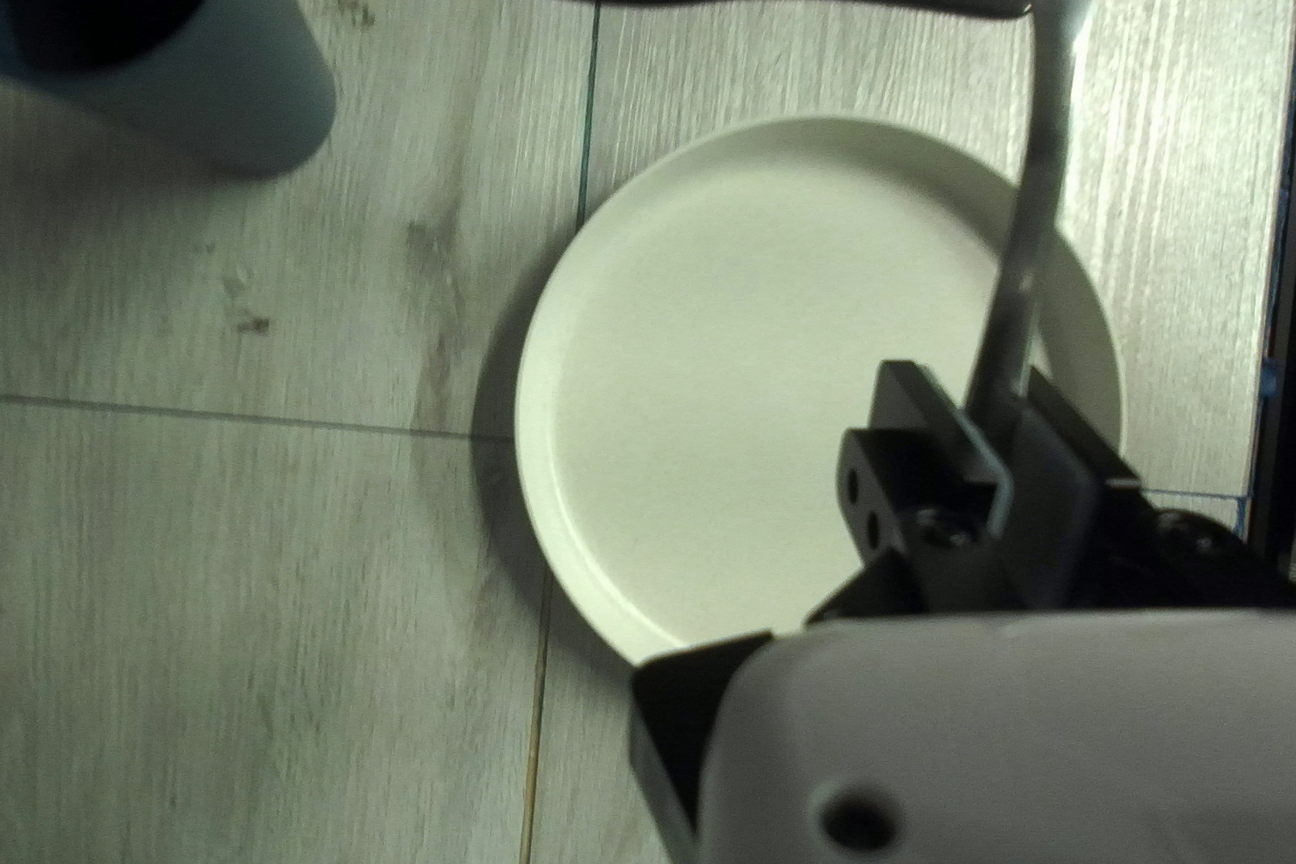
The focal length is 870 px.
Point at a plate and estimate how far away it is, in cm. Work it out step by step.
Position in the image: (785, 262)
Endpoints: (586, 618), (883, 124)
Size in the image = √((883 - 586)² + (618 - 124)²) = 576 px
Actual size ≈ 23.4 cm
Depth = focal length · actual size / size in the image = 870 · 23.4 / 576 = 35.3 cm
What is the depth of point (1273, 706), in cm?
7.3
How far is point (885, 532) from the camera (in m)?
0.118
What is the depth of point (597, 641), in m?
0.375
